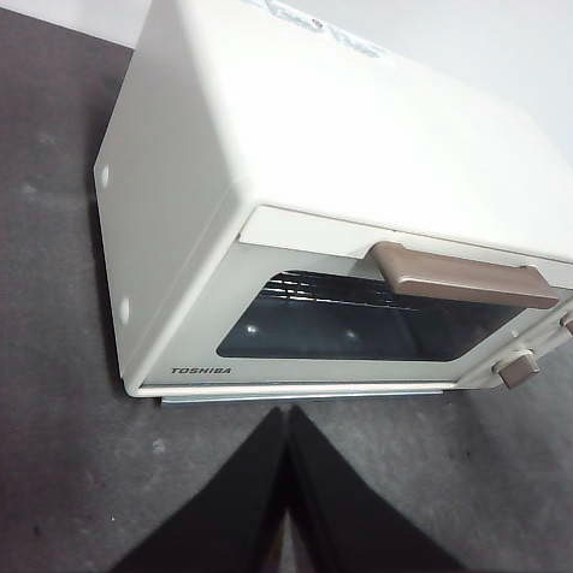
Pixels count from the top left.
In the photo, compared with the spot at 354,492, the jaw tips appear higher.
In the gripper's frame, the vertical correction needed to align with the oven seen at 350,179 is 0.027 metres up.
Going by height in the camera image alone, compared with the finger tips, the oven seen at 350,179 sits higher.
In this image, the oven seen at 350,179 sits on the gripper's right.
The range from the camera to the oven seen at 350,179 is 0.272 metres.
